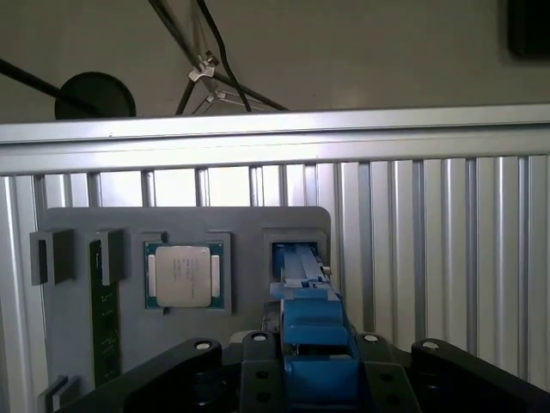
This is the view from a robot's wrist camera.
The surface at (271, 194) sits 25 centimeters from the camera.
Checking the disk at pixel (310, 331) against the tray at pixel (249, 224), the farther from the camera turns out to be the tray.
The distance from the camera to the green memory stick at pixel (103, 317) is 23 centimeters.
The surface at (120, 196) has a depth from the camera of 24 centimeters.
